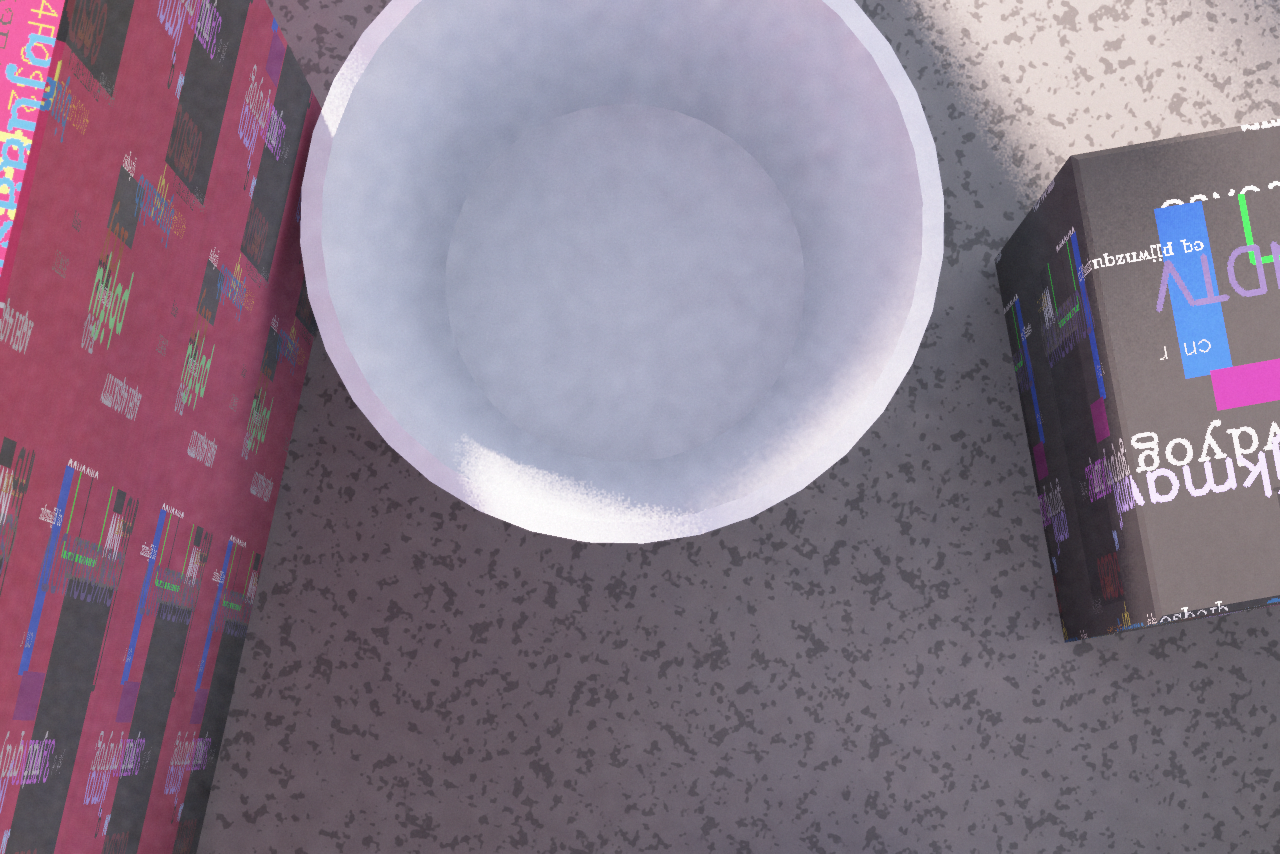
the cup near (622, 250) ↔ the point at (1252, 611) distance	116 millimetres
the point at (1095, 767) ↔ the point at (117, 347) distance	252 millimetres
the point at (1048, 426) ↔ the point at (543, 135) distance	97 millimetres
the point at (85, 794) ↔ the point at (621, 269) distance	181 millimetres
the point at (543, 135) behind the point at (117, 347) (depth)	210 millimetres
depth reading for the cup near (622, 250)	664 millimetres
the point at (85, 794) camera depth	511 millimetres
sensor-to-point at (1048, 426) distance	631 millimetres
